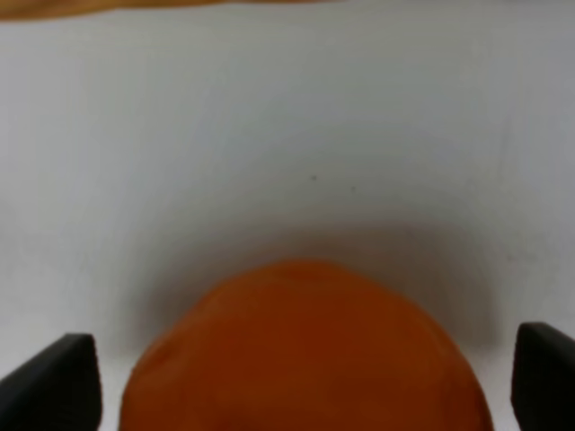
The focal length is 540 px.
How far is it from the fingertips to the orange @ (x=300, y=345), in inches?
1.0 in
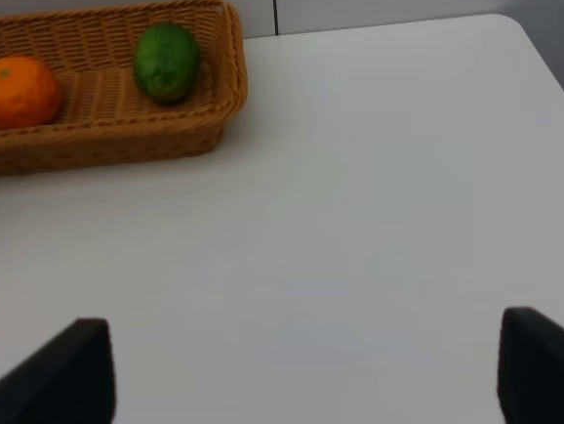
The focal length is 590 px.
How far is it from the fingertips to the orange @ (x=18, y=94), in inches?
17.1 in
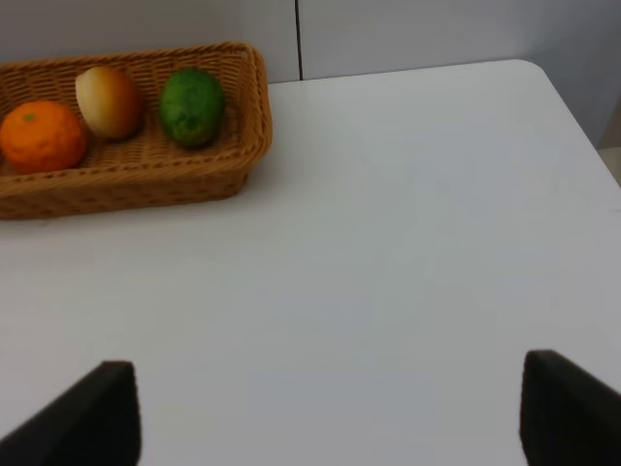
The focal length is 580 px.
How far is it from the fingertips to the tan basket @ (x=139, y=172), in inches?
14.1 in
